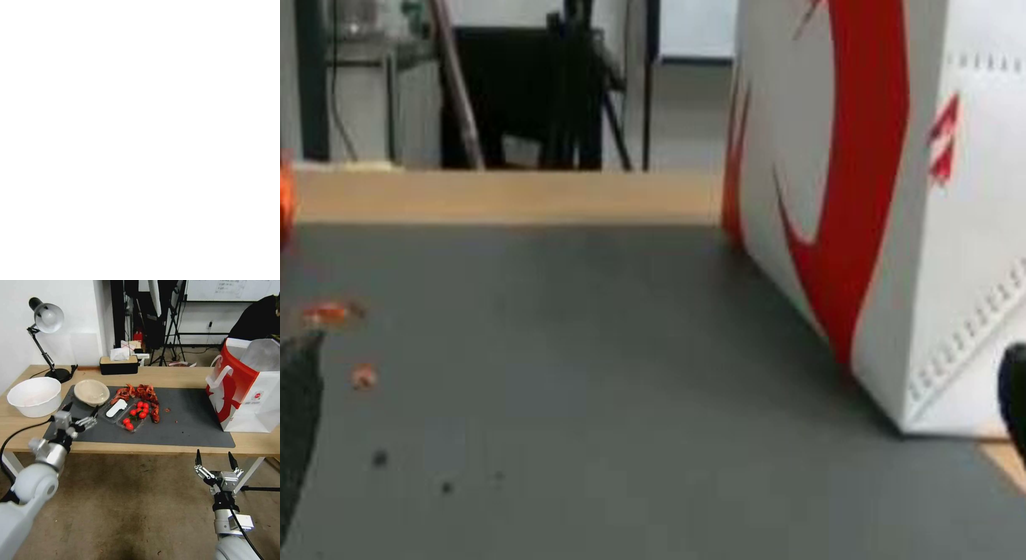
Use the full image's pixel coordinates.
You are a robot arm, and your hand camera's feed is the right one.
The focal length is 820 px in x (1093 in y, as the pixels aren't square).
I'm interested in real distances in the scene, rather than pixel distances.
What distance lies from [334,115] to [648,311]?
5.165ft

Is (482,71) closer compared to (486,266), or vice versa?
(486,266)

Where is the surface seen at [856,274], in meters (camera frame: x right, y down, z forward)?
(0.077, -0.001, 0.320)

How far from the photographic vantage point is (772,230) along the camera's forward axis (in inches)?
16.55

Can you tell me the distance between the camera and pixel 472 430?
28.3 cm

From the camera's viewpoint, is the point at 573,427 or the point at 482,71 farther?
the point at 482,71

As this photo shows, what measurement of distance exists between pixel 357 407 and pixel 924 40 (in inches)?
8.69

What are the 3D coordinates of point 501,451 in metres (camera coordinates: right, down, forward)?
(-0.052, 0.044, 0.271)

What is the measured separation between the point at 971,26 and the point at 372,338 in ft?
0.851

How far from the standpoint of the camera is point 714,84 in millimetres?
2929

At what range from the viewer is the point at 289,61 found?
1275 millimetres

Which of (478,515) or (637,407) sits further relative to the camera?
(637,407)

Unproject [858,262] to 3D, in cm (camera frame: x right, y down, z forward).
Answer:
(7.7, -0.4, 31.8)

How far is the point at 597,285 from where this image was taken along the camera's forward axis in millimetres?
452

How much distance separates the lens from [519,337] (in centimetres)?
36.9

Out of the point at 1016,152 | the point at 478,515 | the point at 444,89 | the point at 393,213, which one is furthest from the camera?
the point at 444,89

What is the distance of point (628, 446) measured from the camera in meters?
0.277

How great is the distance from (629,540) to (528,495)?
0.038 m

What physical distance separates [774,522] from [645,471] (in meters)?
0.045

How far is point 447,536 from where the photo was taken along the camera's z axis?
0.734ft

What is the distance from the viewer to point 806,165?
1.192ft

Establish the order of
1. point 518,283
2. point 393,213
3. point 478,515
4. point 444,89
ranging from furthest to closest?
point 444,89 → point 393,213 → point 518,283 → point 478,515

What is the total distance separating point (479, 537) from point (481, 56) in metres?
2.741
